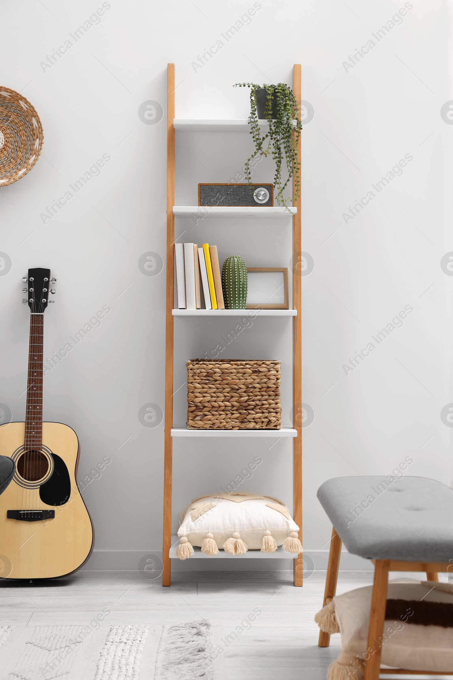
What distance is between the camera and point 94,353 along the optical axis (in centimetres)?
205

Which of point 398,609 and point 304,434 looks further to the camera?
point 304,434

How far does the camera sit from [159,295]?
2053mm

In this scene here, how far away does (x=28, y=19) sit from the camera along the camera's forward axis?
6.71 feet

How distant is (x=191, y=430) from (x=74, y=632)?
74 cm

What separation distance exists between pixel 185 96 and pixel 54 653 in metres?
2.01

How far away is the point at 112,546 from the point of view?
2.02m

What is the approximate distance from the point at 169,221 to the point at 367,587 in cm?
141

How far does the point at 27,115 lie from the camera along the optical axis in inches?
79.0

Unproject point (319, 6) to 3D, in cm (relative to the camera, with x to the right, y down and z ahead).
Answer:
(39, -139, 207)

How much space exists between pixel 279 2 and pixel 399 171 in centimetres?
86

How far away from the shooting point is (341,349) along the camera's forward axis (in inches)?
81.7

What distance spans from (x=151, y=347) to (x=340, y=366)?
784 millimetres

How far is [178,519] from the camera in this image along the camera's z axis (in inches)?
80.3

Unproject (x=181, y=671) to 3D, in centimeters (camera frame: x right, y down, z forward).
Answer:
(-12, 89, 135)

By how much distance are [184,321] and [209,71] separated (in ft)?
3.39

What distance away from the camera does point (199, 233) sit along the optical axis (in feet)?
6.75

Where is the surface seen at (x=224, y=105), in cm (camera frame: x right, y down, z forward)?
(-1, -96, 205)

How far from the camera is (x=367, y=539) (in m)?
1.06

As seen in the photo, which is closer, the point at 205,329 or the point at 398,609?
the point at 398,609
